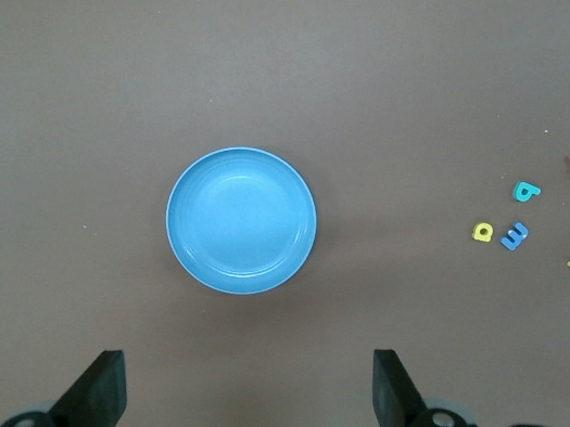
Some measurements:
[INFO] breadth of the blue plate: 19.8 centimetres
